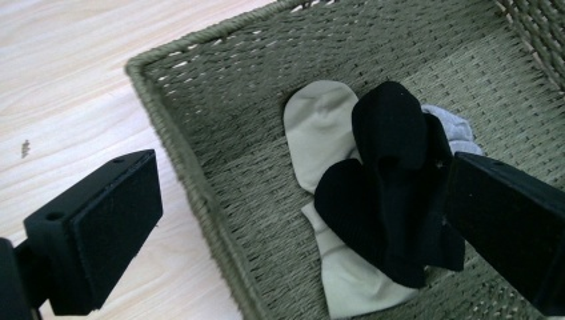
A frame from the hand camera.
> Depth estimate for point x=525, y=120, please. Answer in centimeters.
30.4
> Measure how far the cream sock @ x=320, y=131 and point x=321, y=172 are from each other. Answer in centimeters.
4.0
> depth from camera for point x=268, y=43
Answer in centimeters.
19.9
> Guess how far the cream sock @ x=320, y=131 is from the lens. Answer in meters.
0.270
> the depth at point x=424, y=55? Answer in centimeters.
30.9
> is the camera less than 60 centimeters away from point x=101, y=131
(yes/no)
yes
